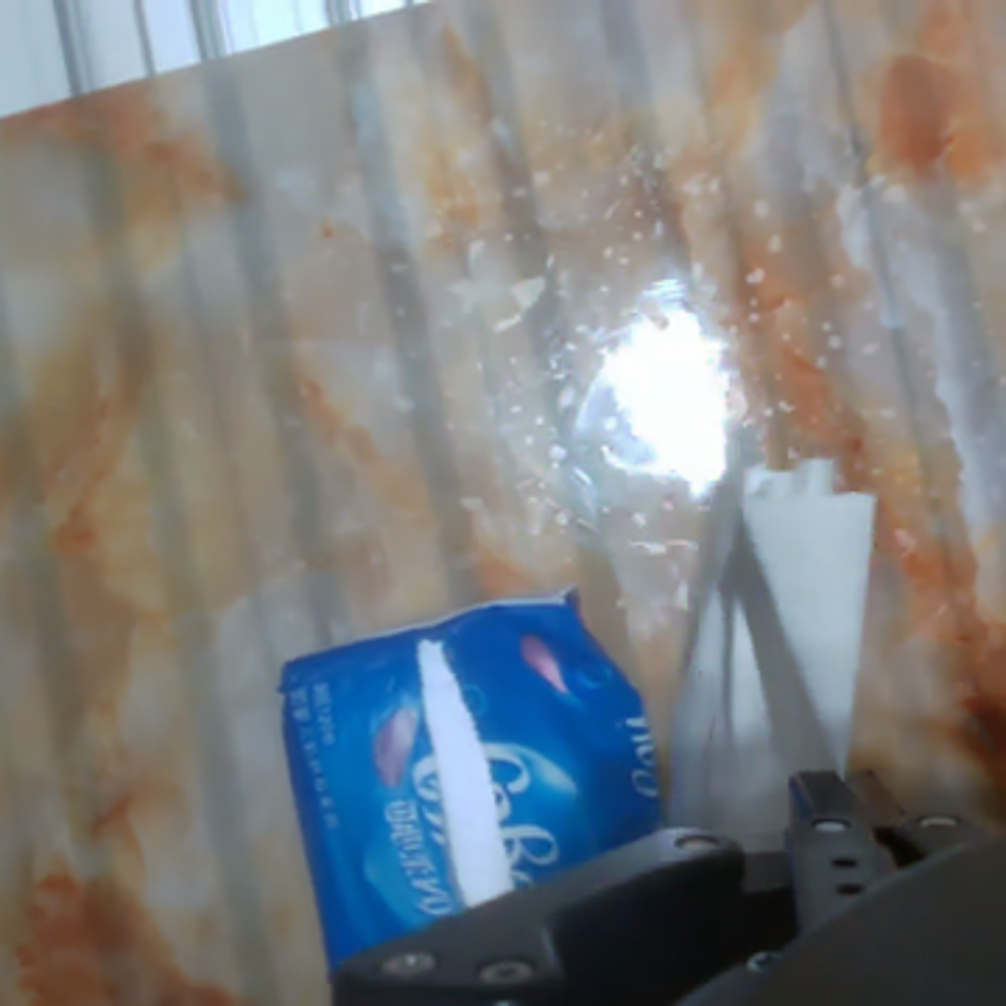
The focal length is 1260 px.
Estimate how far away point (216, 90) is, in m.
0.428
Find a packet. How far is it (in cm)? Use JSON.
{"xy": [426, 836], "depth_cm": 35.5}
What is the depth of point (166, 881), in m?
0.417
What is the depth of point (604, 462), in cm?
42.1
